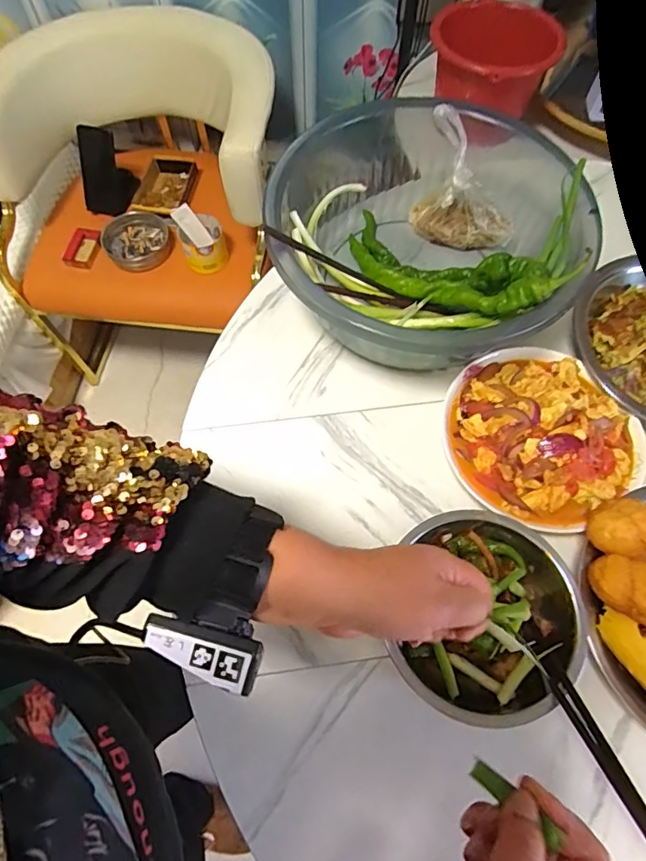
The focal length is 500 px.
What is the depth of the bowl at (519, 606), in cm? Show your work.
Edge pixels: (485, 510), (485, 728)
Physical size: about 19.1 cm
Apparent size = 728 - 510 = 218 px
Distance from the camera = focal length * physical size / apparent size = 500 * 19.1 / 218 = 43.8 cm
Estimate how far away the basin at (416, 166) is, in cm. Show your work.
Edge pixels: (262, 219), (601, 219)
Physical size: about 39.2 cm
Apparent size = 601 - 262 = 339 px
Distance from the camera = focal length * physical size / apparent size = 500 * 39.2 / 339 = 57.8 cm
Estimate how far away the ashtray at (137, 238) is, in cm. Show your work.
Edge pixels: (100, 240), (173, 240)
Physical size: about 15.9 cm
Apparent size = 173 - 100 = 73 px
Distance from the camera = focal length * physical size / apparent size = 500 * 15.9 / 73 = 108.9 cm
